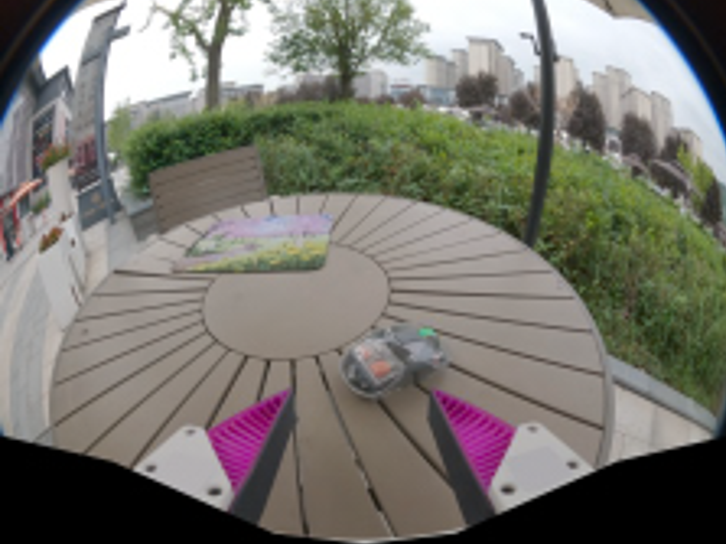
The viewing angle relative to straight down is 58°.
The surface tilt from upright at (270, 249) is 89°.
